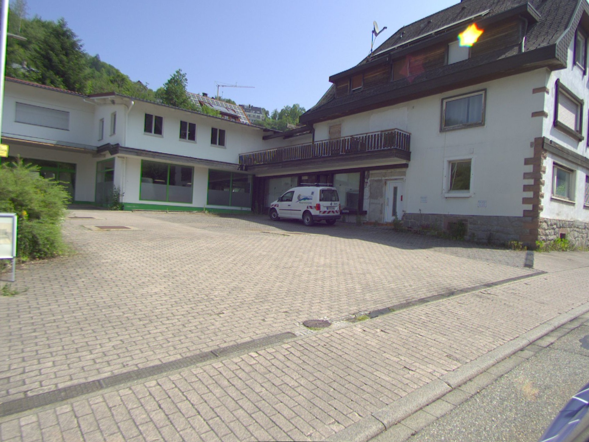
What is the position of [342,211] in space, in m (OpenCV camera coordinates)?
(2.64, -0.52, 20.37)

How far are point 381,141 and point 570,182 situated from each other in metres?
8.37

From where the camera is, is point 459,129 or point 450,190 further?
point 450,190

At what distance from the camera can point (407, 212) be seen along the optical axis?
17418 millimetres

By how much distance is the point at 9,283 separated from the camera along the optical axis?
204 inches

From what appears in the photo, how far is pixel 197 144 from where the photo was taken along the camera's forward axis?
24.1m

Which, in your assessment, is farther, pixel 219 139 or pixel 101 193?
pixel 219 139

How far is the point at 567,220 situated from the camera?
586 inches

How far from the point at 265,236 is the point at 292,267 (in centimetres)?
392

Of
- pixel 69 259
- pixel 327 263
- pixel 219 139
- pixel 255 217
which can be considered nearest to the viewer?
pixel 69 259

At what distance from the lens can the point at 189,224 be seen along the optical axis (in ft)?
49.7

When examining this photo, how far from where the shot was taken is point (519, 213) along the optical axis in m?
13.7

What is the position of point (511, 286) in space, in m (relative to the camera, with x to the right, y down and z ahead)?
(4.41, 1.27, 7.49)

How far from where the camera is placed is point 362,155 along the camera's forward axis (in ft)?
58.9

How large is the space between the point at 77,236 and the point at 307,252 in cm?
585

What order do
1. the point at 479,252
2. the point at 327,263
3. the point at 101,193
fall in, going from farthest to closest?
the point at 101,193 → the point at 479,252 → the point at 327,263

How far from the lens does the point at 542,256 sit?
1162 centimetres

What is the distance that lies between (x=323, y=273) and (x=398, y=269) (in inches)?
79.2

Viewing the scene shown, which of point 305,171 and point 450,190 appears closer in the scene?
point 450,190

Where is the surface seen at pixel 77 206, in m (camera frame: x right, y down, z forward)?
(-13.62, -0.88, 22.82)

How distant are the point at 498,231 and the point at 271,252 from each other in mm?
9981

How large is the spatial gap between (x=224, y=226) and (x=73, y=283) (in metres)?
9.68

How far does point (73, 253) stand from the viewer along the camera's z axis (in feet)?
23.5
